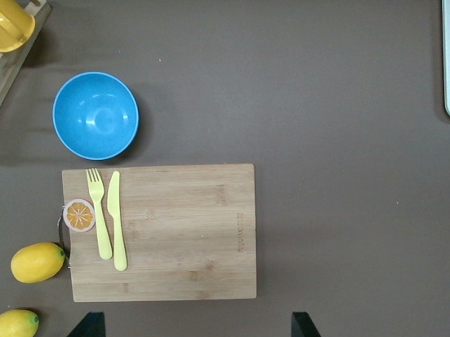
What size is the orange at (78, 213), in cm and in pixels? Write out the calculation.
True size ≈ 5.7 cm
Endpoints: (78, 199), (78, 232)
Apparent size = 232 − 199 = 33 px
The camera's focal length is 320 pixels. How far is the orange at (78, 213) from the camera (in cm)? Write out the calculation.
Distance from the camera = focal length × true size ÷ apparent size = 320 × 5.7 ÷ 33 = 55.3 cm
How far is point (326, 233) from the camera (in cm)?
56.0
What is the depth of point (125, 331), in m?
0.584
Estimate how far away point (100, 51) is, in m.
0.532
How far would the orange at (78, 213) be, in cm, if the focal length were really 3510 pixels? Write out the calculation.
Distance from the camera = focal length × true size ÷ apparent size = 3510 × 5.7 ÷ 33 = 606.3 cm
